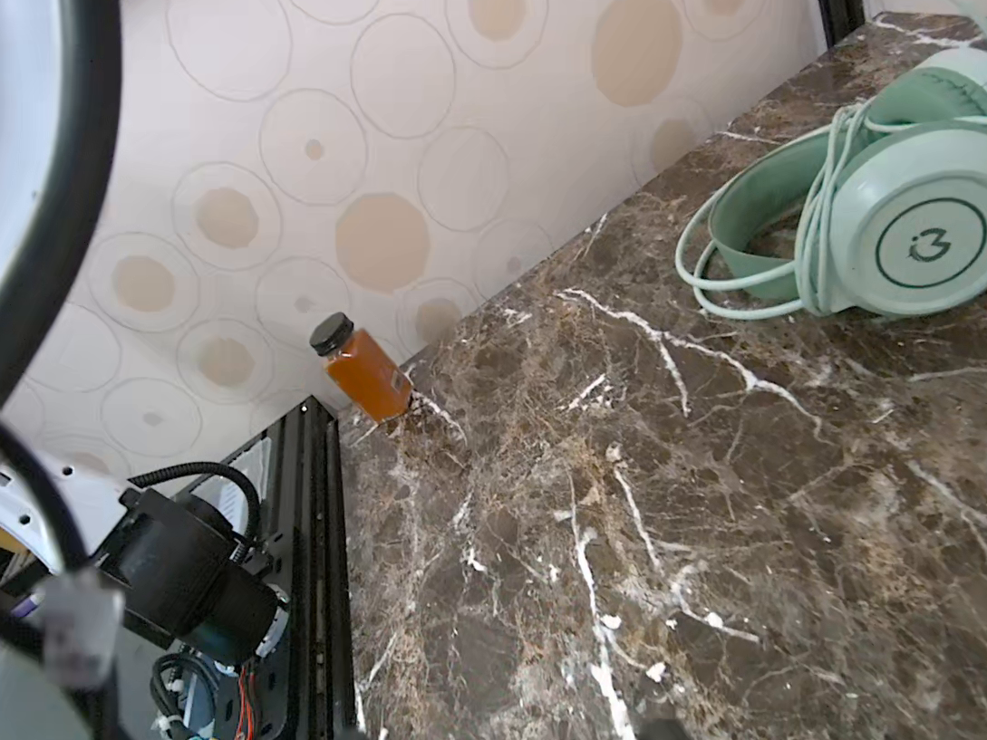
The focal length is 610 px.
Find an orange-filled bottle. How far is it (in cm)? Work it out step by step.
Location: (361, 370)
Opposite edges: (321, 323), (402, 414)
Size in pixels = √((402 - 321)² + (414 - 323)²) = 122 px
Real size ≈ 11.4 cm
Depth = focal length · real size / size in pixels = 610 · 11.4 / 122 = 57.0 cm
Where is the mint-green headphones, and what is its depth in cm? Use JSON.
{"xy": [938, 238], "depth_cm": 33.2}
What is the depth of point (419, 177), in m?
0.657
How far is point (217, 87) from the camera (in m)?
0.572
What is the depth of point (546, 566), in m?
0.400
